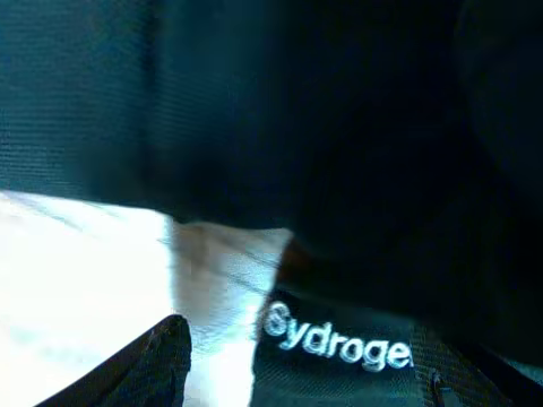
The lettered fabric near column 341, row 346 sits 11.0 cm from the camera.
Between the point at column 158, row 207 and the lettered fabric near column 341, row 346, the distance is 6.7 cm.
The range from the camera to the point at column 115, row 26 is 8.9 cm.
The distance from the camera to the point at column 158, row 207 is 10.4 cm.
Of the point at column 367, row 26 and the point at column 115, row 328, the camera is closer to the point at column 367, row 26.
